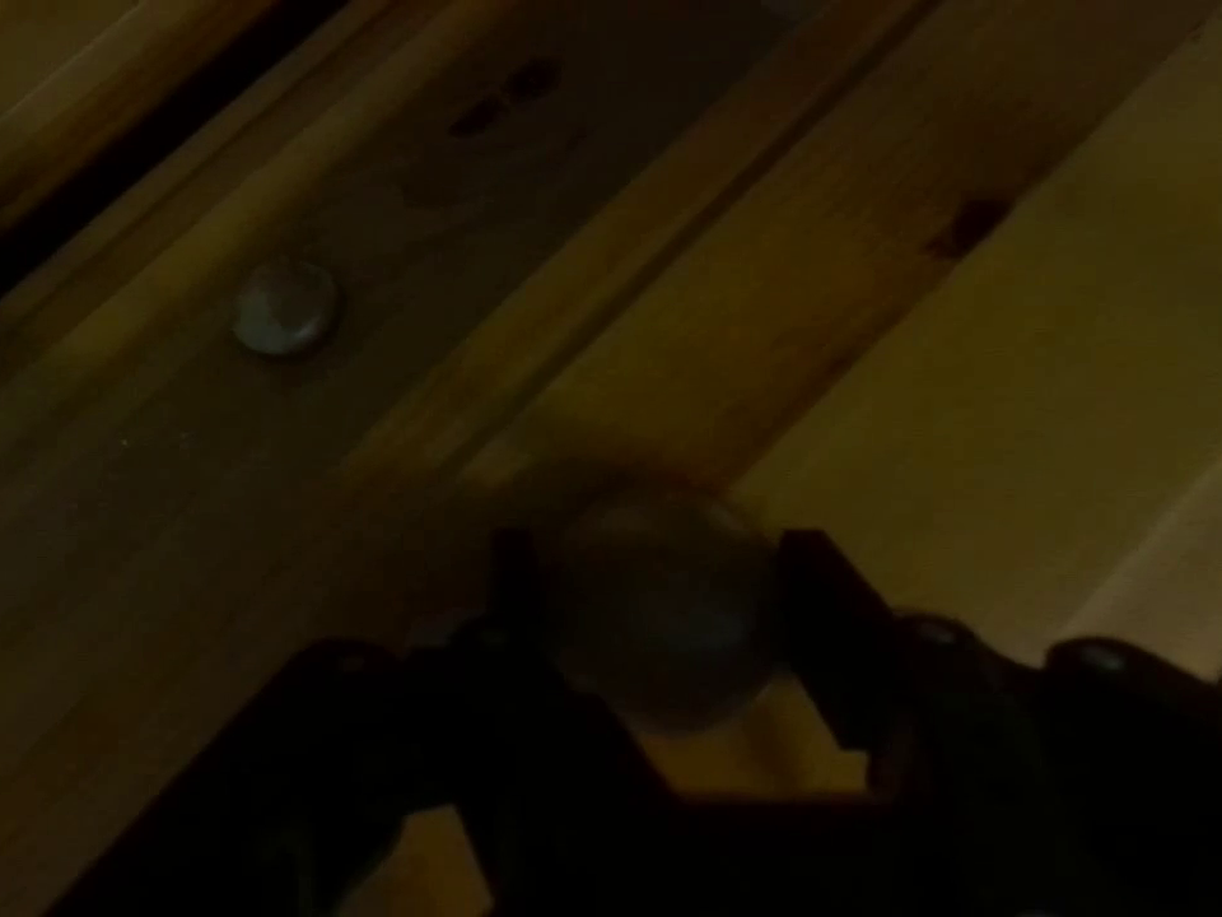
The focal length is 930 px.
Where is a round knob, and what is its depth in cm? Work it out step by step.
Pixel: (668, 623)
Endpoints: (652, 490), (669, 734)
Size in the image = √((669 − 652)² + (734 − 490)²) = 245 px
Actual size ≈ 4.6 cm
Distance = focal length × actual size ÷ size in the image = 930 × 4.6 ÷ 245 = 17.5 cm
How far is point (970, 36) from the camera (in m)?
0.227
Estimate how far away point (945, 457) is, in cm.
19.4
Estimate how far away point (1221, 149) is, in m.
0.210
